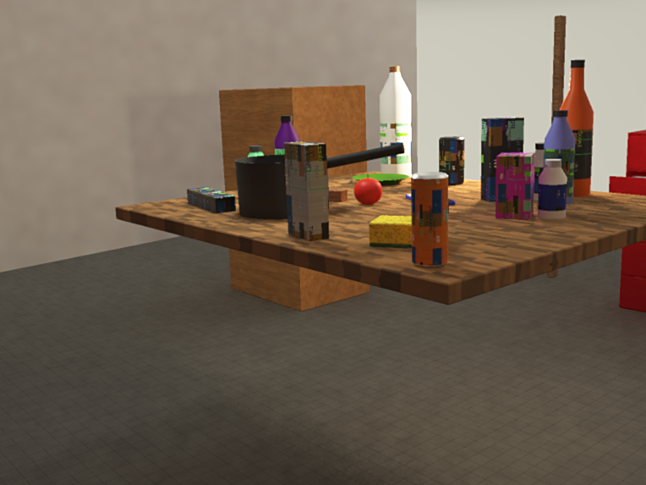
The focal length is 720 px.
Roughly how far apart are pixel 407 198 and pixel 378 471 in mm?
764

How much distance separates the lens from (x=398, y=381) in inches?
99.63

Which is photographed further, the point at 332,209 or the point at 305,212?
the point at 332,209

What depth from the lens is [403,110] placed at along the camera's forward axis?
2033 mm

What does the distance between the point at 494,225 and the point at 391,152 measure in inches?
10.34

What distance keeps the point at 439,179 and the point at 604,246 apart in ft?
1.25

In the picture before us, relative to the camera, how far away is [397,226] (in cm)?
117.3

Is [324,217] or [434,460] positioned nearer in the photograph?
[324,217]

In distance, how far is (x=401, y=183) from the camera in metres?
1.96

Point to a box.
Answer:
(211, 200)

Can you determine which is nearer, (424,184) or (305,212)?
(424,184)

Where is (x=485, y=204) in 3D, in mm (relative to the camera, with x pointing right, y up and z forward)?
(354, 83, 1573)

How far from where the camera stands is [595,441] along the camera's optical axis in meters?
2.06

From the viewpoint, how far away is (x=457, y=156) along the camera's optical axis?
186.8 cm

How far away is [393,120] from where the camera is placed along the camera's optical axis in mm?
2035

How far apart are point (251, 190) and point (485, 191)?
20.67 inches

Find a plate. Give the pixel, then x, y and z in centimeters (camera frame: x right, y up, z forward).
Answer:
[384, 177], at (17.0, 18.1, 201.3)

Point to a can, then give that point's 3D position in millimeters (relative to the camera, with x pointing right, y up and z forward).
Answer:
[451,158], at (333, 216, 1868)

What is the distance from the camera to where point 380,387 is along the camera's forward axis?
248.7cm

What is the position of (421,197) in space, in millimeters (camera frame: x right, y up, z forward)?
(139, 63, 1023)
